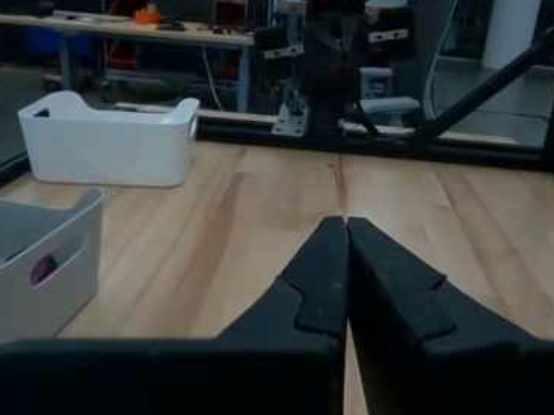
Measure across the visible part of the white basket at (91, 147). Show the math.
Actual size ≈ 18.5 cm
Opposite edges: (23, 134), (192, 142)
Size in the image = √((192 - 23)² + (142 - 134)²) = 169 px
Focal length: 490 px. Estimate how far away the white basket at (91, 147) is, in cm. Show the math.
Depth = focal length · actual size / size in the image = 490 · 18.5 / 169 = 53.6 cm
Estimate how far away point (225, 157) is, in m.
0.702
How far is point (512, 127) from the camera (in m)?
4.048
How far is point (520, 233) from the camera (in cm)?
54.6
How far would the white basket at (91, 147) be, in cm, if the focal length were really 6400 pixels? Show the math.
Depth = focal length · actual size / size in the image = 6400 · 18.5 / 169 = 700.6 cm
